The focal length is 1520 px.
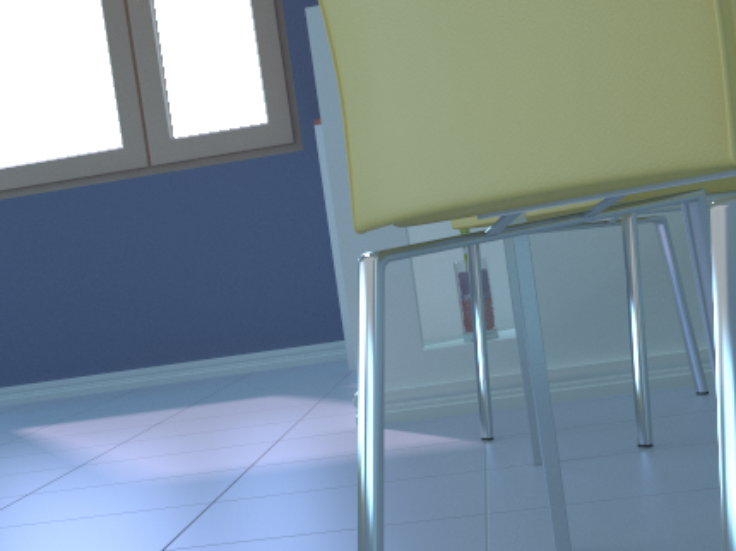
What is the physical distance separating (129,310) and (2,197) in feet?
2.02

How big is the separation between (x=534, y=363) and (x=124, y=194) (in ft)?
12.6

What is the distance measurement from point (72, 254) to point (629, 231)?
11.0ft

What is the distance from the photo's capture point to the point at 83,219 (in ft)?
17.0

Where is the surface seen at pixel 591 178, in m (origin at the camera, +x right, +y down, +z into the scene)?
(0.14, -0.06, 0.96)

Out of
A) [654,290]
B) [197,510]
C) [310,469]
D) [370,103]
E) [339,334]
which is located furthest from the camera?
[339,334]

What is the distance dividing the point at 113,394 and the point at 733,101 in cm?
423

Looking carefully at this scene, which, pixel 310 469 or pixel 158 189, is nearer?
pixel 310 469

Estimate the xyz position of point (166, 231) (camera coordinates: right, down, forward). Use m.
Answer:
(-0.69, -0.15, 5.16)

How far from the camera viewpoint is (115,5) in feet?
17.1

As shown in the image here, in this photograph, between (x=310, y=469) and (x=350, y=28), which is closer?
(x=350, y=28)

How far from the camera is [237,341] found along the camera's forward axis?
5148mm

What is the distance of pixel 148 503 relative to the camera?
2.22 metres

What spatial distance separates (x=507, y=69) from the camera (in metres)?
1.00

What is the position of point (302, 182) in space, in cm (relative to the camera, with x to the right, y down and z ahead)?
(-22, -31, 512)

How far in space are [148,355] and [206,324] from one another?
23 cm

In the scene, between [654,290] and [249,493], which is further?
[654,290]

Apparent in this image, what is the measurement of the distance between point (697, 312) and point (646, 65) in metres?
1.99

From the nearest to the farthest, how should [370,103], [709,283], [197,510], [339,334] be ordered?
[370,103] < [709,283] < [197,510] < [339,334]

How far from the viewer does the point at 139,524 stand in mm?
2031

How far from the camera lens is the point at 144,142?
520 centimetres

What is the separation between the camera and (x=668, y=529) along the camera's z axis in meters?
1.55

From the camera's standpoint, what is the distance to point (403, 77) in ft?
3.57
